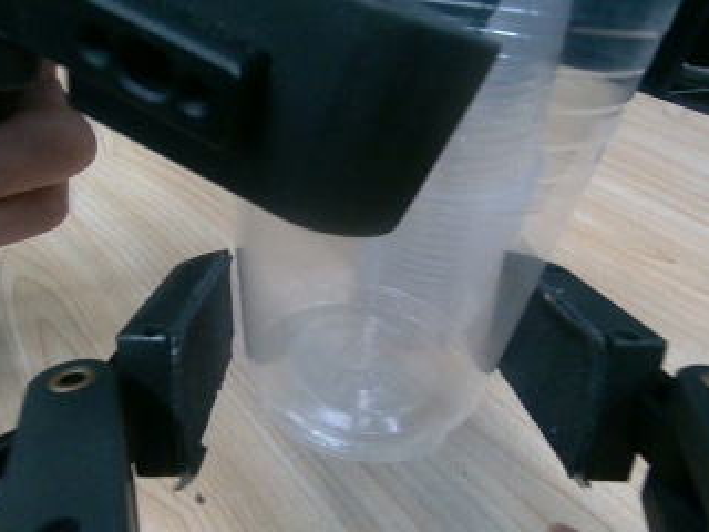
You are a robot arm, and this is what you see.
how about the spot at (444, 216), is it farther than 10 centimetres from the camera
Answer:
no
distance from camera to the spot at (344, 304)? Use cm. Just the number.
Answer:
7.8
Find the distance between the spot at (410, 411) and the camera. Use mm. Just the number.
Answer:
112
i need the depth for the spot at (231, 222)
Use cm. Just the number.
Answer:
29.2
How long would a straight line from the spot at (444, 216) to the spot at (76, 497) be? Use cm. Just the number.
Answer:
5.5
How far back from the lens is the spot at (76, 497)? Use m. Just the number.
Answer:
0.046
